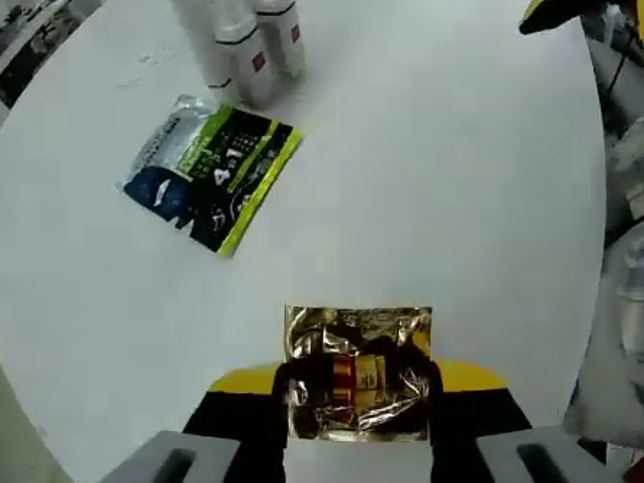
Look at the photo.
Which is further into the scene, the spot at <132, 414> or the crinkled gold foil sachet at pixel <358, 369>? spot at <132, 414>
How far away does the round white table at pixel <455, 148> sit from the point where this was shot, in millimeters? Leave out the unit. 228
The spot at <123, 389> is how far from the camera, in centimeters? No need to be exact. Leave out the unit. 20
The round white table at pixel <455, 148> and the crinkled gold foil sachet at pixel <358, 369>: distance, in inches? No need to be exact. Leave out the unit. 8
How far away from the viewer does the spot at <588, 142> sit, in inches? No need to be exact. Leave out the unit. 8
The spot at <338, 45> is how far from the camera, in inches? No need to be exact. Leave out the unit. 11
